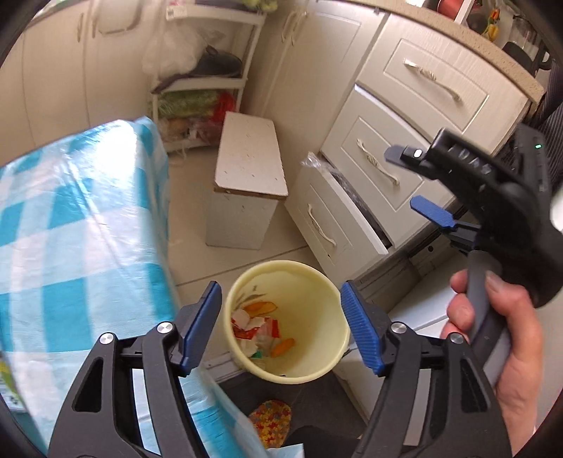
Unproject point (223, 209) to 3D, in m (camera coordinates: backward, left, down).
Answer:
(-0.523, 0.139, -0.050)

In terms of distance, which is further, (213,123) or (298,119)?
(213,123)

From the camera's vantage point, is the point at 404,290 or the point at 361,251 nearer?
the point at 361,251

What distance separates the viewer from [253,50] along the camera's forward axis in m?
0.59

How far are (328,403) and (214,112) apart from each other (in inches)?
42.38

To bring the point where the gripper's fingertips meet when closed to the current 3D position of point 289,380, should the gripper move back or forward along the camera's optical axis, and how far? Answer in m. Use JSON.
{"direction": "forward", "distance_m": 0.124}

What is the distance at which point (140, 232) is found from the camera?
150mm

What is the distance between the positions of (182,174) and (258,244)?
0.41 metres

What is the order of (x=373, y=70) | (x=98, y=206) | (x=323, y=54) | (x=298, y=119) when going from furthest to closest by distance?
(x=298, y=119) → (x=323, y=54) → (x=373, y=70) → (x=98, y=206)

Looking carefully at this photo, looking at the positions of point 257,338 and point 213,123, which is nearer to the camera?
point 257,338

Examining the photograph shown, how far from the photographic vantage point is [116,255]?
0.433 ft

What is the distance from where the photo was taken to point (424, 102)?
28.1 cm

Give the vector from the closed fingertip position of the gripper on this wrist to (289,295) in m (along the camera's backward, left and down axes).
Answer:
(-0.334, -0.021, 0.112)

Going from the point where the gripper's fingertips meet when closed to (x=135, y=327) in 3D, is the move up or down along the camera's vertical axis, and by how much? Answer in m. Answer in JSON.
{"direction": "down", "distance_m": 0.031}

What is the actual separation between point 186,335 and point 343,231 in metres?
0.48

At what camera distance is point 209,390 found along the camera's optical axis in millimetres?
115

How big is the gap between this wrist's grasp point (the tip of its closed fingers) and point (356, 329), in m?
0.06

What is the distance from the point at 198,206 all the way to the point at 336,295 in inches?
21.30

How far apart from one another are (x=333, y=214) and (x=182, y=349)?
494 millimetres

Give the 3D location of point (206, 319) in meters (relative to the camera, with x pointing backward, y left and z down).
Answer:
(-0.089, 0.033, 0.041)

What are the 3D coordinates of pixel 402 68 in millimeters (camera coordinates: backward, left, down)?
(-287, -242, -316)

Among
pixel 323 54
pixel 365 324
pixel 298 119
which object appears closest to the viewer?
pixel 365 324

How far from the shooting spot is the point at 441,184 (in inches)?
12.18

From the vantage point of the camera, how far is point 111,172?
16.9 centimetres

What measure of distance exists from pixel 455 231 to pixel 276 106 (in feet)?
2.28

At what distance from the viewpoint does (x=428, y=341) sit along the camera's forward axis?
0.06m

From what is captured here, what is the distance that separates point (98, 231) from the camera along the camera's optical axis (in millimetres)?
135
